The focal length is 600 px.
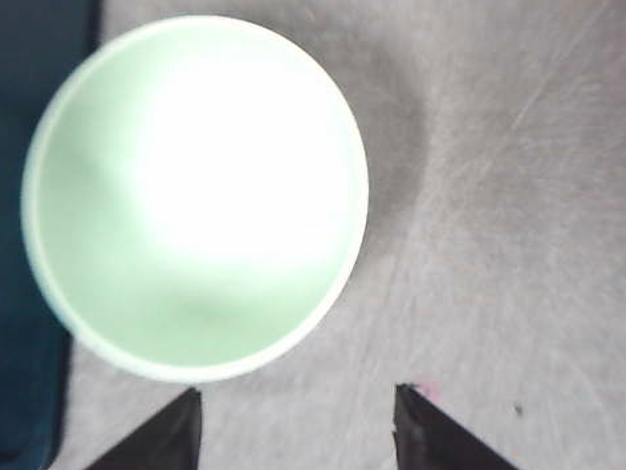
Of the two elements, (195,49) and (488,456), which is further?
(195,49)

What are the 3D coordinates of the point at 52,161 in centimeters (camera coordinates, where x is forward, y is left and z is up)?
(24.4, 10.6, 3.0)

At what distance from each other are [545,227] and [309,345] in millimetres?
114

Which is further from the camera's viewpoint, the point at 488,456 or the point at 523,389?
the point at 523,389

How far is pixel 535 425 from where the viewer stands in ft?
0.824

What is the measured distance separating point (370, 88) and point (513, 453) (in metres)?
0.170

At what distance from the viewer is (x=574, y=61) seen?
26.0cm

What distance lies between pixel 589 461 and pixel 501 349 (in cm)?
5.6

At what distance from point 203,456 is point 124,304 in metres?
0.083

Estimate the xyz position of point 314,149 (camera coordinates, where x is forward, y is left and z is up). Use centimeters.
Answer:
(25.9, -0.1, 3.7)

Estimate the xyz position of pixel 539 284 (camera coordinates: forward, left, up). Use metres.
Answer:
(0.256, -0.095, -0.021)

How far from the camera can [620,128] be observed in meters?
0.255

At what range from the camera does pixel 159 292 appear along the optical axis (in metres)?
0.269

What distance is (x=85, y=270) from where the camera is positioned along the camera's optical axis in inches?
9.87

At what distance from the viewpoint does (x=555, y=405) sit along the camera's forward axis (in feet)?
0.822

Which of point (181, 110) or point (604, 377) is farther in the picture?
point (181, 110)

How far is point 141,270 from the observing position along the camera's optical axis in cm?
27.5

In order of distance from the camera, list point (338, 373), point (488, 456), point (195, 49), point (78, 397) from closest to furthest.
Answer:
point (488, 456), point (195, 49), point (338, 373), point (78, 397)

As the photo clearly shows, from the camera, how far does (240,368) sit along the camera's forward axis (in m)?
0.222

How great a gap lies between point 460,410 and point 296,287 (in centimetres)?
8.9

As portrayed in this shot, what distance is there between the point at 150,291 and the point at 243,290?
42 millimetres

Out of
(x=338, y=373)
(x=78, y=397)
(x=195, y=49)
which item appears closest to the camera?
(x=195, y=49)

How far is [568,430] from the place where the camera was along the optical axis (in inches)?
9.80
